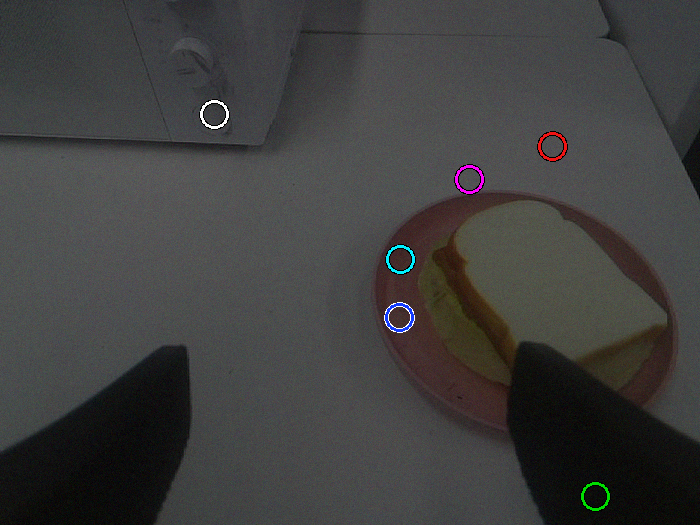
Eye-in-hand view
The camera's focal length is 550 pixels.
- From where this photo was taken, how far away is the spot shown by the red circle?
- Approximately 545 millimeters.
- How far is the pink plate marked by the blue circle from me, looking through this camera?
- Approximately 402 millimeters.
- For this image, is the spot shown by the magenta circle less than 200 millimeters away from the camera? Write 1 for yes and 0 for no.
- 0
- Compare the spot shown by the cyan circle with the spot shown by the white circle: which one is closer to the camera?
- The spot shown by the cyan circle.
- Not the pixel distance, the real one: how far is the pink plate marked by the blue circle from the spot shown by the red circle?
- Approximately 265 millimeters.
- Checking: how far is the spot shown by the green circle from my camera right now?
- Approximately 86 millimeters.
